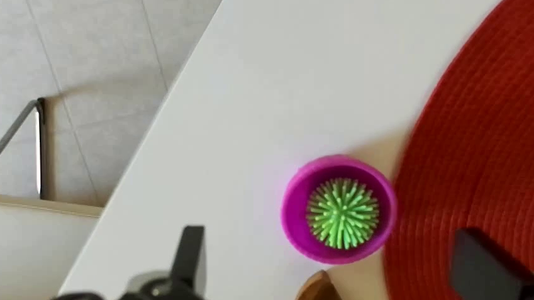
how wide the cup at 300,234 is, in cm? approx. 5.8 centimeters
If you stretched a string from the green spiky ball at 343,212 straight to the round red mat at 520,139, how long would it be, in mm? approx. 104 millimeters
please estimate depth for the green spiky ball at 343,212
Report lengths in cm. approx. 23.7 centimeters
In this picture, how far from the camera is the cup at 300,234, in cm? approx. 24.6 centimeters
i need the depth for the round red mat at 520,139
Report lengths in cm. approx. 24.7 centimeters
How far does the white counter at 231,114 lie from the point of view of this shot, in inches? approx. 10.0 inches
